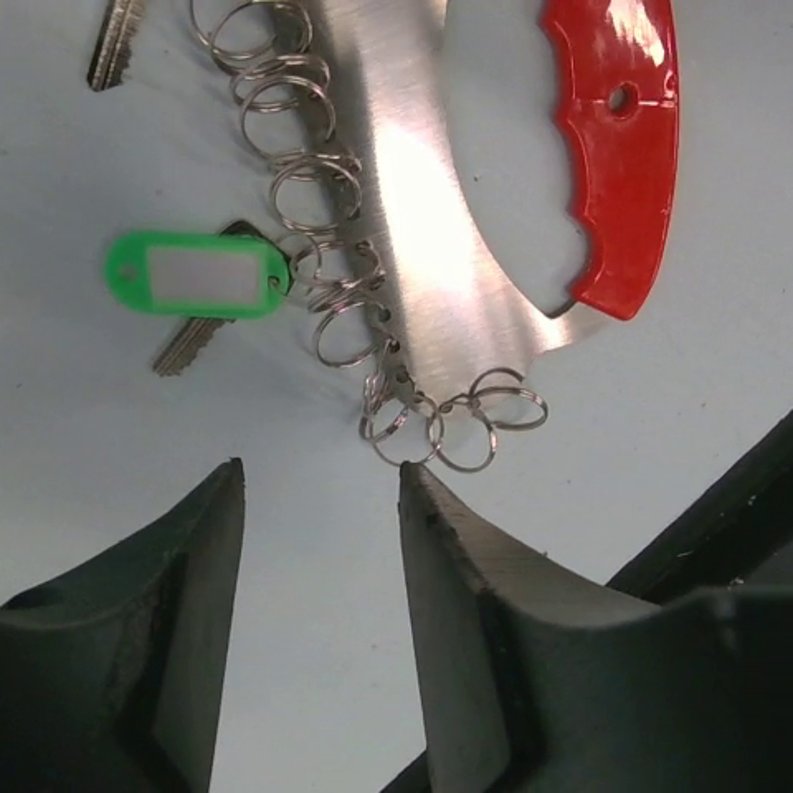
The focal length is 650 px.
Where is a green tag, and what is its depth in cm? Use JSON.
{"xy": [223, 276], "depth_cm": 17.5}
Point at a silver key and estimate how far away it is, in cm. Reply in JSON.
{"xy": [194, 334], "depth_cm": 18.4}
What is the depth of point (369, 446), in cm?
20.6
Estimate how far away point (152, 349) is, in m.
0.19
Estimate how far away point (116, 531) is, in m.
0.22
